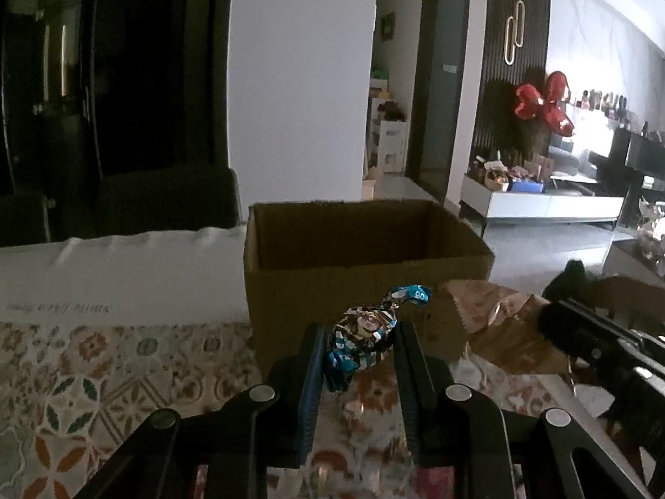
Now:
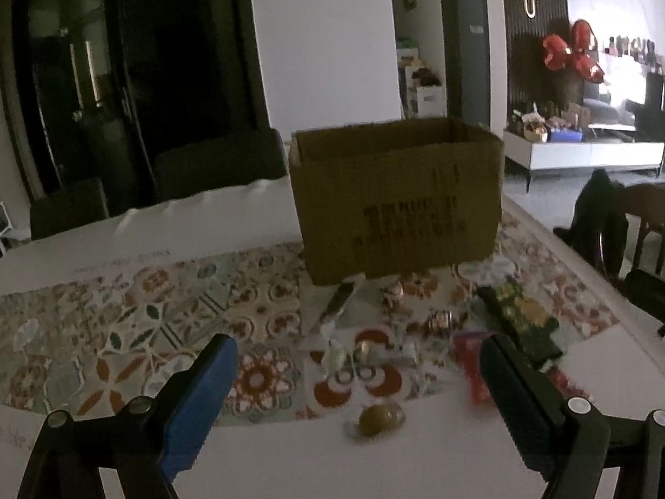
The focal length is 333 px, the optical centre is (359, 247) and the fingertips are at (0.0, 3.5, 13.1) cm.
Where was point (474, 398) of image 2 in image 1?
out of view
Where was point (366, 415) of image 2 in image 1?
out of view
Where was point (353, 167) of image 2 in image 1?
[322, 280]
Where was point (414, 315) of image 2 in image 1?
[373, 435]
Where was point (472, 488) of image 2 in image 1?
out of view
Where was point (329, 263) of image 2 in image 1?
[281, 359]
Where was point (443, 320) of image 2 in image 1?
[406, 450]
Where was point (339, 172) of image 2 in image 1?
[305, 283]
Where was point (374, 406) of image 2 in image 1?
out of view
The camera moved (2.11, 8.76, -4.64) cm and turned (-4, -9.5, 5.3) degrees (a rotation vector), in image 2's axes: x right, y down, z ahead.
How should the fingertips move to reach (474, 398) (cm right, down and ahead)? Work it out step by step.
In image 1: out of view, so can't triangulate
Depth by eye ~ 24.5 cm
Right of the camera ~ 9.6 cm
Down from the camera ~ 12.6 cm
From the fingertips = (right, down, depth) - fingertips = (9.6, 12.6, 24.5) - (0.0, 3.5, 13.1) = (9.6, 9.1, 11.4) cm
Between the fingers? no
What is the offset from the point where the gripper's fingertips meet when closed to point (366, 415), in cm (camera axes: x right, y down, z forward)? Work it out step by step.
In image 1: out of view, so can't triangulate
Depth by eye ~ 23.2 cm
Right of the camera ~ 0.6 cm
Down from the camera ~ 12.8 cm
From the fingertips = (right, down, depth) - fingertips = (0.6, 12.8, 23.2) - (0.0, 3.5, 13.1) = (0.6, 9.3, 10.1) cm
Between the fingers? no
